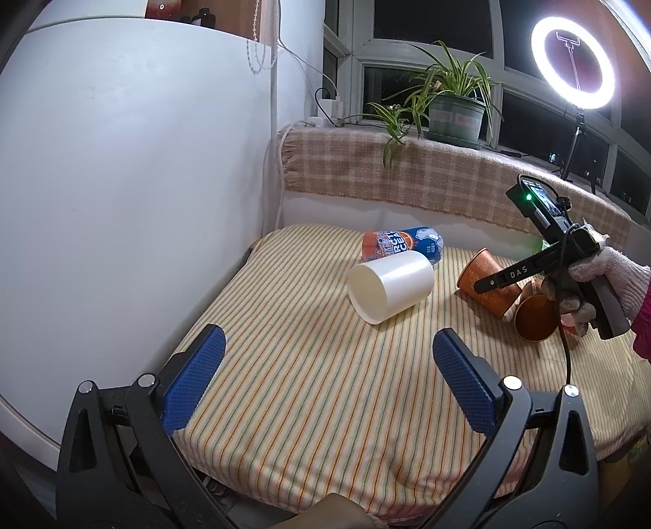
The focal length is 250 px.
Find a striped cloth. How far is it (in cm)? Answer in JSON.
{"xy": [317, 401], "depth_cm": 20.8}
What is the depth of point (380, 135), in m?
0.429
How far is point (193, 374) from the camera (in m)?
0.076
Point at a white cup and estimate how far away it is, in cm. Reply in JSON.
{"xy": [387, 285], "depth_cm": 26.1}
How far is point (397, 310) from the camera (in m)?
0.278
